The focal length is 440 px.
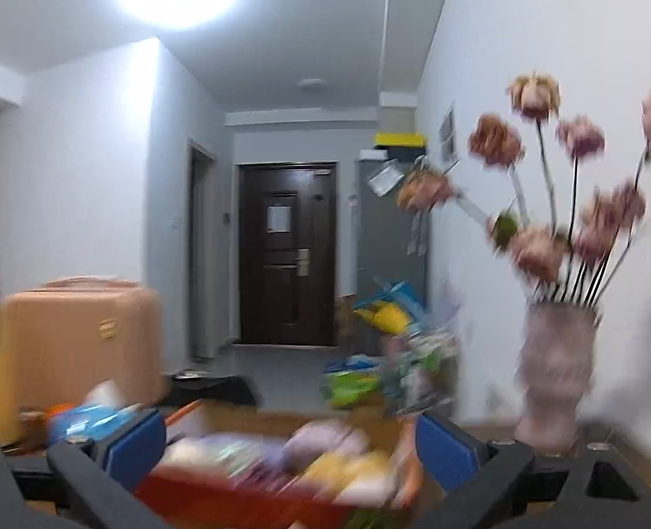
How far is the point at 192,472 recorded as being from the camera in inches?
18.23

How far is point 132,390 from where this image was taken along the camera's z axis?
0.644 m

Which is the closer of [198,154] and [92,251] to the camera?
[92,251]

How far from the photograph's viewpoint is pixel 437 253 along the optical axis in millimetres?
2864

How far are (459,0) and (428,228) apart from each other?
1.691 m

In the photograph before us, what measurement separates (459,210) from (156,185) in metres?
2.104

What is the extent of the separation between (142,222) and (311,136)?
2.671 metres

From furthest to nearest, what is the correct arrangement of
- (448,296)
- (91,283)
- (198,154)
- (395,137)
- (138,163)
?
1. (198,154)
2. (395,137)
3. (138,163)
4. (448,296)
5. (91,283)

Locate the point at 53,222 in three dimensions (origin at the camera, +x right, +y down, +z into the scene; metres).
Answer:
(-2.035, -0.372, 2.841)

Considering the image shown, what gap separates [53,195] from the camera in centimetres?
284.5

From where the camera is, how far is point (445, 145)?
2.450 meters

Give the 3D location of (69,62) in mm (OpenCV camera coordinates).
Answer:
(-2036, -1730, 2867)

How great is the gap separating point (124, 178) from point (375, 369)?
86.88 inches

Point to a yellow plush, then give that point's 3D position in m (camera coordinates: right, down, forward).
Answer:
(337, 466), at (0.017, 0.234, 0.470)

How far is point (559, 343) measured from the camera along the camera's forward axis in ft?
1.898

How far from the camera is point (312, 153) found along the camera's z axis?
495.5 centimetres

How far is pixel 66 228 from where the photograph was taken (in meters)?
2.834

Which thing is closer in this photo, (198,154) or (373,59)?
(373,59)
